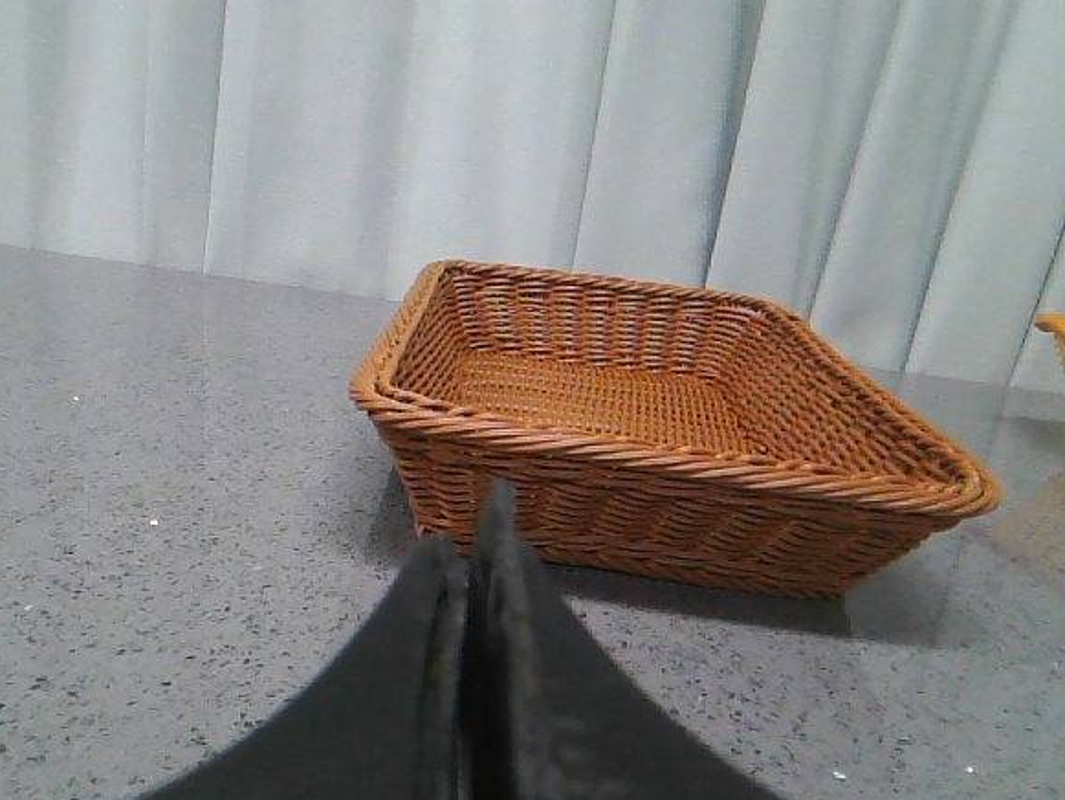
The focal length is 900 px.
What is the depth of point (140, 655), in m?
0.27
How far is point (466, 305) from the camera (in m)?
0.61
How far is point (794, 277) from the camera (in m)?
0.77
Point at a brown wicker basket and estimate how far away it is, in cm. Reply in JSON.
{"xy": [680, 466], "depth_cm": 30.5}
